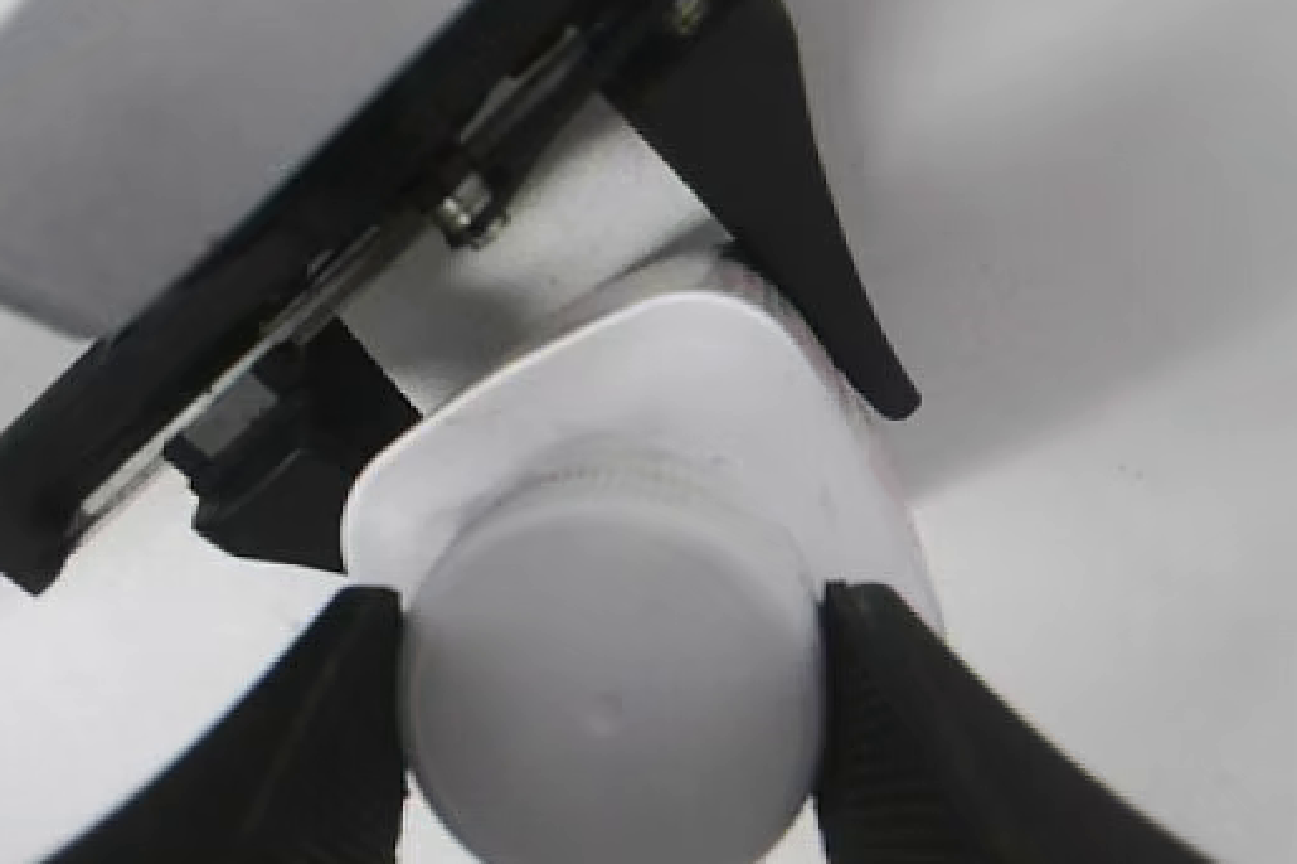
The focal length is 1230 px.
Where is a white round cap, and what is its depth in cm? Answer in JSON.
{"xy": [613, 686], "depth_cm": 10.5}
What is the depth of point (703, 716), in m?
0.105
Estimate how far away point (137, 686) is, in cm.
25.6
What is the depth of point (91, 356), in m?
0.170
